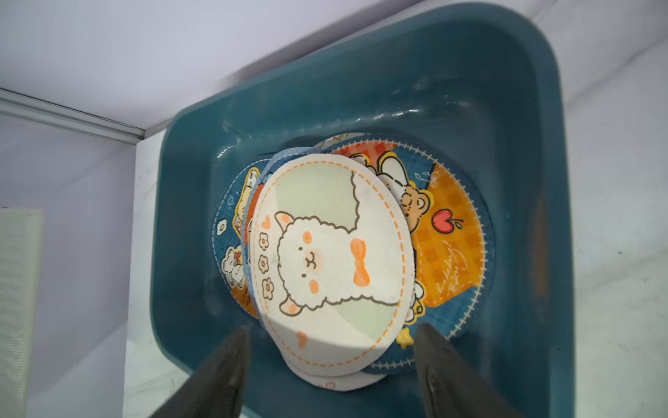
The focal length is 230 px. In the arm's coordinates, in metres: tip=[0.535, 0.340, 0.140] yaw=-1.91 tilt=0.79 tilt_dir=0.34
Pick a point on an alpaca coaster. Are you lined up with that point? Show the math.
Alpaca coaster: at (326, 253)
Spot straight below the gripper: (396, 295)
Error right in the image: about -0.057 m
Error up in the image: about 0.027 m
Image right, in the arm's axes = (cos(yaw), sin(yaw)) = (cos(-1.91), sin(-1.91)) = (-0.333, -0.943)
Image up, in the arm's axes = (-sin(yaw), cos(yaw)) = (0.943, -0.333)
Move = error right * image right + error up * image up = -0.057 * (-0.333, -0.943) + 0.027 * (0.943, -0.333) = (0.044, 0.045) m
Target = tip + move = (0.535, 0.340) + (0.044, 0.045) = (0.579, 0.385) m
Distance to move = sqrt(0.044^2 + 0.045^2) = 0.063 m
Lined up (within 0.02 m)? 0.063 >= 0.02, so no
